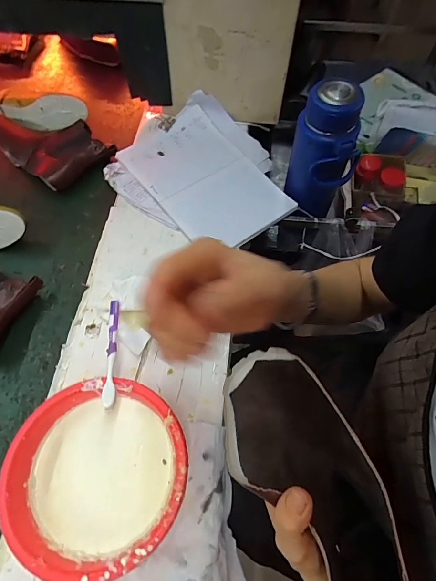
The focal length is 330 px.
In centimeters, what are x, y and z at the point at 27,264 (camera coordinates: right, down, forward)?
(-34.1, -4.6, 59.6)

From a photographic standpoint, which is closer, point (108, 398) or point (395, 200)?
point (108, 398)

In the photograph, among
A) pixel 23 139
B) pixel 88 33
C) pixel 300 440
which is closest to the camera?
pixel 300 440

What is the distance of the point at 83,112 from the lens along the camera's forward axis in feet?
2.30

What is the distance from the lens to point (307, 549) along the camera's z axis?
25.6cm

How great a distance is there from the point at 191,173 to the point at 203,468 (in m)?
0.50

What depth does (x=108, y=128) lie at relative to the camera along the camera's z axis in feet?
2.50

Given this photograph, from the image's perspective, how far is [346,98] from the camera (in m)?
0.48

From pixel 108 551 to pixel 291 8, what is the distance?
2.680 ft

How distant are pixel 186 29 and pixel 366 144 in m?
0.43

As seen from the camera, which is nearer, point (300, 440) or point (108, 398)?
point (300, 440)

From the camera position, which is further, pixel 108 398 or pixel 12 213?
pixel 12 213

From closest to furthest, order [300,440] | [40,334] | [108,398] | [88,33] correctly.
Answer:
1. [300,440]
2. [108,398]
3. [40,334]
4. [88,33]

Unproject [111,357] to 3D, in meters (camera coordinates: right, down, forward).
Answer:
(-0.137, 0.087, 0.428)

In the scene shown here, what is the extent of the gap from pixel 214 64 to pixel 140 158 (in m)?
0.22

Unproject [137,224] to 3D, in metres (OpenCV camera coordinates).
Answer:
(-0.144, -0.118, 0.594)

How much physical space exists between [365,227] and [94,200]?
51.6 cm

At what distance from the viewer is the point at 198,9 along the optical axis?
0.54m

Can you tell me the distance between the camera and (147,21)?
575mm

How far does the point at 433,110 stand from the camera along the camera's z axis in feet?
2.19

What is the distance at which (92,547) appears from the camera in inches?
13.99

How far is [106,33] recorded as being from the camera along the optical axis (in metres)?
0.61

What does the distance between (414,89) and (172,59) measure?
2.337ft
